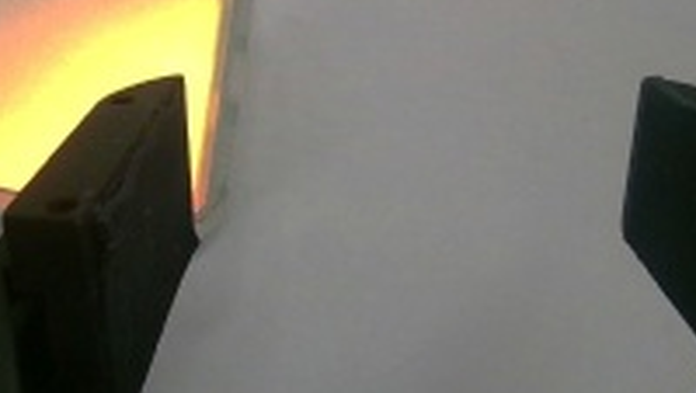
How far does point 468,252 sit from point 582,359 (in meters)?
0.038

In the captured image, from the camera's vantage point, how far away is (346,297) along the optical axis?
159 millimetres

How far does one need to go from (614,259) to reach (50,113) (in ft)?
0.468

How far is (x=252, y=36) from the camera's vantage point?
0.554ft

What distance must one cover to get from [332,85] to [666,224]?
3.69 inches

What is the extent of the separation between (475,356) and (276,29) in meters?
0.086

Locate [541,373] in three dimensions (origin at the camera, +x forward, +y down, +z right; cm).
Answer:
(17.7, 4.0, 4.4)

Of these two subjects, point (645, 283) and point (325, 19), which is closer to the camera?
point (325, 19)

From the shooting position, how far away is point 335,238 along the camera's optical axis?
0.163m

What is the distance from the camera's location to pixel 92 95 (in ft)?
0.479

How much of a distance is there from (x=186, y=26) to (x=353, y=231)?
5.7cm

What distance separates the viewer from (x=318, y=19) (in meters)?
0.179

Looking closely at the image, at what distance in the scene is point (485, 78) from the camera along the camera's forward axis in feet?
0.654

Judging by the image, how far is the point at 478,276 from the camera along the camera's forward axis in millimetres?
177

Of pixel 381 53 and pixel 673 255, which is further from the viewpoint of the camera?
pixel 381 53

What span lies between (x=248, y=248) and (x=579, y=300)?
0.284 ft

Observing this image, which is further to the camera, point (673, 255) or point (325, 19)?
point (325, 19)

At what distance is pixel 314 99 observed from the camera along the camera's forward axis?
6.75 inches

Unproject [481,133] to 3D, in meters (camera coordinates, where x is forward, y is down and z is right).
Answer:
(0.192, -0.016, 0.034)

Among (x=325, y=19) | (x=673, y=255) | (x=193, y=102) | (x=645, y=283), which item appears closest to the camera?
(x=673, y=255)

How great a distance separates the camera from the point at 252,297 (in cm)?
15.0

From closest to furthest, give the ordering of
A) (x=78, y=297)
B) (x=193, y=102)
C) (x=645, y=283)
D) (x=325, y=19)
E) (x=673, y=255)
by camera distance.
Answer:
(x=78, y=297)
(x=673, y=255)
(x=193, y=102)
(x=325, y=19)
(x=645, y=283)

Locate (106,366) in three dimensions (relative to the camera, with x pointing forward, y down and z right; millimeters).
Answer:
(75, 16, -23)
